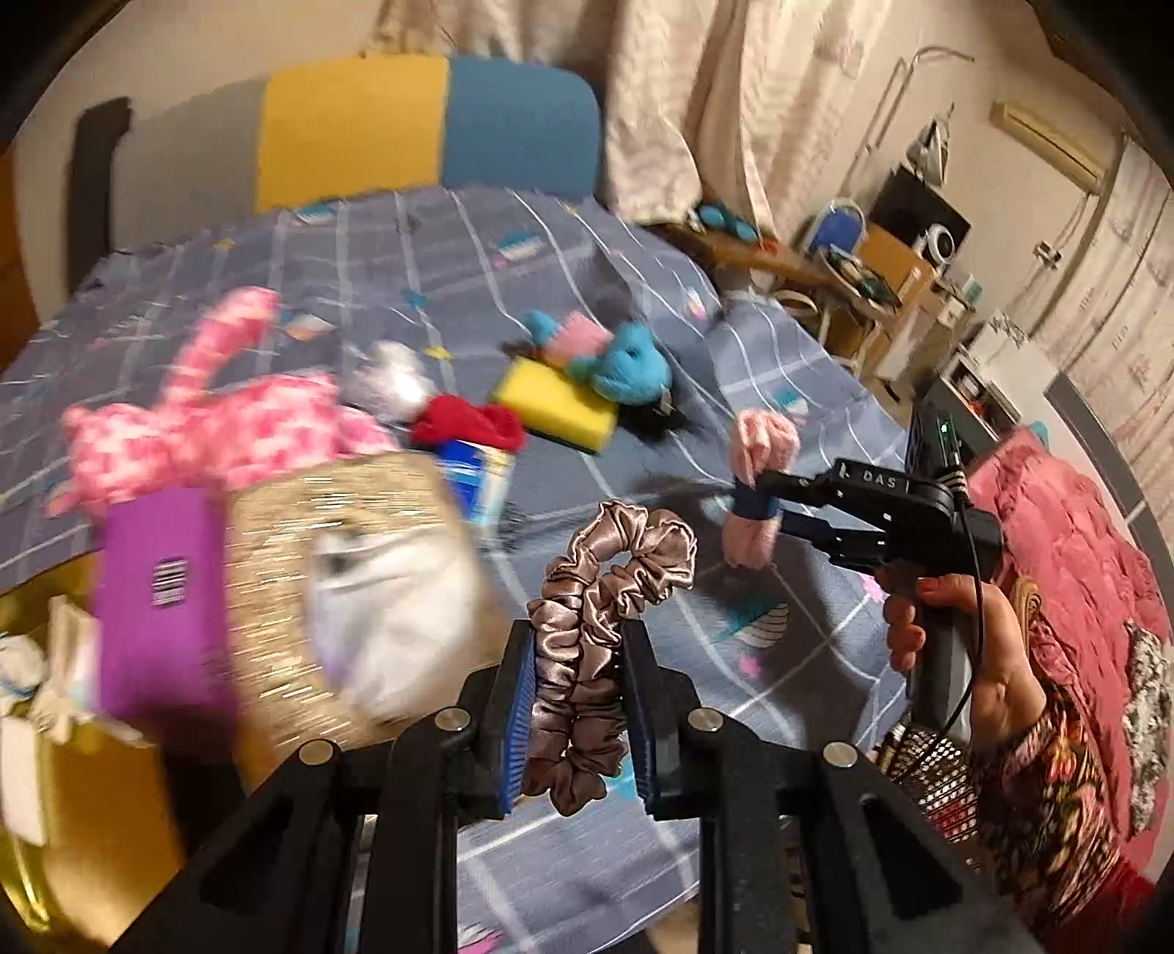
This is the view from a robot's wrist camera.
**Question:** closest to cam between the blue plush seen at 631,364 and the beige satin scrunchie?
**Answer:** the beige satin scrunchie

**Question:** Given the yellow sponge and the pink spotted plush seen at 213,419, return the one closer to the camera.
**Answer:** the pink spotted plush

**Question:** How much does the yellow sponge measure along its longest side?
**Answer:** 10.6 centimeters

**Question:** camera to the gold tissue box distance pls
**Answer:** 15.6 centimeters

